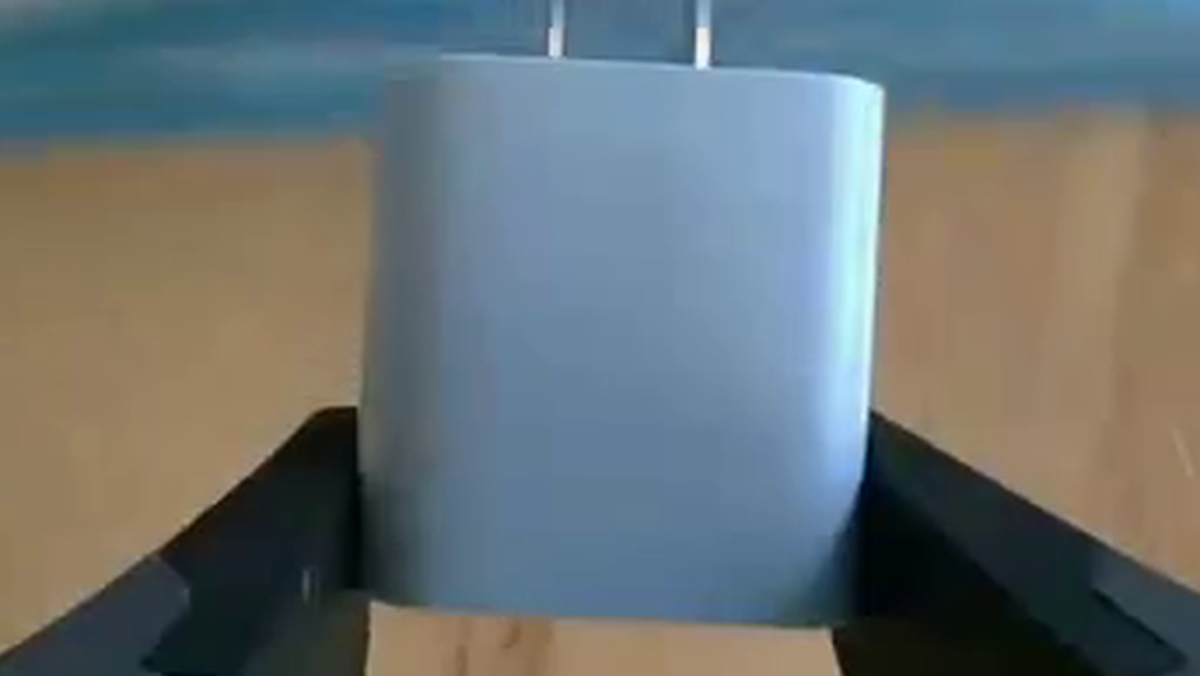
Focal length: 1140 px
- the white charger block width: 36 millimeters.
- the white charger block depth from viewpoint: 79 millimeters.
